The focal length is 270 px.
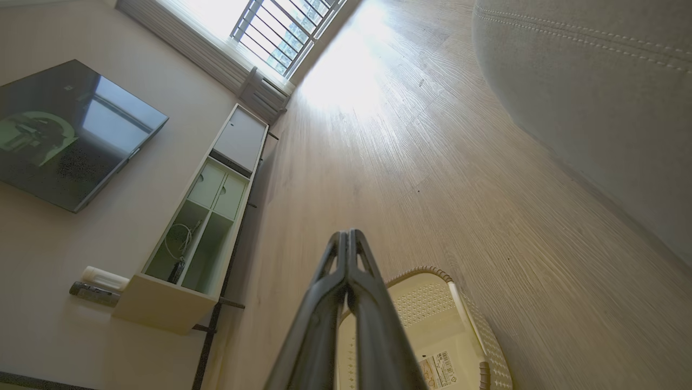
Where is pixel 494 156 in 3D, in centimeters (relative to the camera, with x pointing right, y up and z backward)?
(35.1, 8.7, -62.1)

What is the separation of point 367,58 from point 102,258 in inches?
73.80

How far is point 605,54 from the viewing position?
18.5 centimetres

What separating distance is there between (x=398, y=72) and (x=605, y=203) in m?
1.042

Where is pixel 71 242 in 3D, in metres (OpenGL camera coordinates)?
(-1.338, -0.239, -1.258)

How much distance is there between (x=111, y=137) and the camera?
64.11 inches

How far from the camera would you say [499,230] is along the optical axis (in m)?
0.530

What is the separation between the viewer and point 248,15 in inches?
123.39

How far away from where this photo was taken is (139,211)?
5.174 ft

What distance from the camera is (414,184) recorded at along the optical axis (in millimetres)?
796

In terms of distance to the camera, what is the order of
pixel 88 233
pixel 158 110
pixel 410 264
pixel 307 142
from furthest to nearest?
pixel 158 110
pixel 307 142
pixel 88 233
pixel 410 264

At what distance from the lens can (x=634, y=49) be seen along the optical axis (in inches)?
6.46

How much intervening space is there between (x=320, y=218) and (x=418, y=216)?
54.9 cm

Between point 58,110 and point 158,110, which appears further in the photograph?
point 158,110

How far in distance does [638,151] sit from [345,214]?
864mm

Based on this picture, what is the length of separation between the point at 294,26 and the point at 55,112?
260.2cm

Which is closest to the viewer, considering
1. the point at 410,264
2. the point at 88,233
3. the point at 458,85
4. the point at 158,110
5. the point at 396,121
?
the point at 410,264

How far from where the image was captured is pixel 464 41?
0.949m

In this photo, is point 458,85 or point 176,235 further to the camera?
point 176,235

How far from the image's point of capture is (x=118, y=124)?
172.2 centimetres

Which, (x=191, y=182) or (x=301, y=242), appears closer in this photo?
(x=301, y=242)

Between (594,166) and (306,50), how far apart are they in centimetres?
357.9

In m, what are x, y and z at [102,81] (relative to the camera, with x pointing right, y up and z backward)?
(-1.751, 0.814, -1.863)
